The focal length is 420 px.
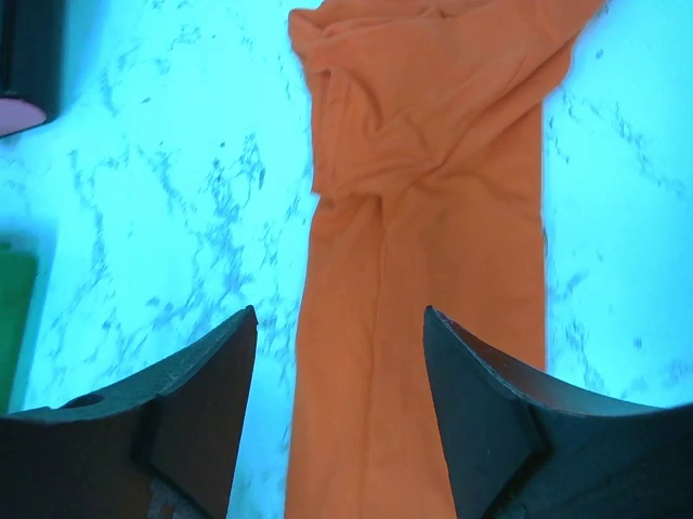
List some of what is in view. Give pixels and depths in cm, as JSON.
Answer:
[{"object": "cloth", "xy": [433, 270], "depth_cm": 33.0}]

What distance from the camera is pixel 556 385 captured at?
83 mm

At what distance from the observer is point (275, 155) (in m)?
0.403

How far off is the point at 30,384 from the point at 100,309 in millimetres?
117

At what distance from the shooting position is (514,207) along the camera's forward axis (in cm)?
32.1

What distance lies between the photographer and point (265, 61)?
16.80 inches

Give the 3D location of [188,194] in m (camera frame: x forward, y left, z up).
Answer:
(0.428, 0.158, 0.067)

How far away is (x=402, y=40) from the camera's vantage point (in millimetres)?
353

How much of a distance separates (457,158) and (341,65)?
0.416 ft

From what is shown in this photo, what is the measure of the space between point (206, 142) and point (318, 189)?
0.501ft

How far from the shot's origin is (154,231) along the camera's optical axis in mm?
433

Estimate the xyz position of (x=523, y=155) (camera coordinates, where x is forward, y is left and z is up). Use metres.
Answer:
(0.325, -0.138, 0.081)

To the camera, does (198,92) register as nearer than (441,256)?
No

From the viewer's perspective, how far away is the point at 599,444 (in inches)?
1.90

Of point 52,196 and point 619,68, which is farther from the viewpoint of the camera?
point 52,196

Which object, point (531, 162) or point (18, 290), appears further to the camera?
point (18, 290)

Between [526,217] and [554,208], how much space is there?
0.074 ft

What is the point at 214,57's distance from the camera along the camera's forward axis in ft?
1.472
